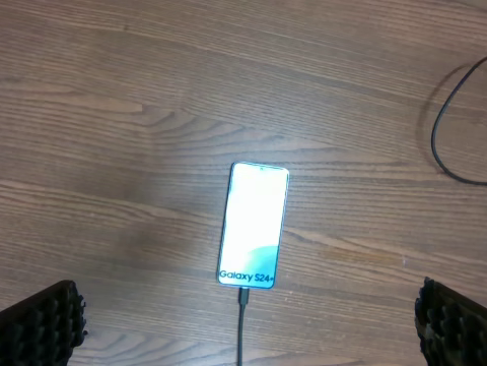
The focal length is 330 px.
The phone lies at roughly 16.8 inches from the camera.
The phone has a width of 2.9 inches.
The true length of the phone, not its pixel size, is 6.2 inches.
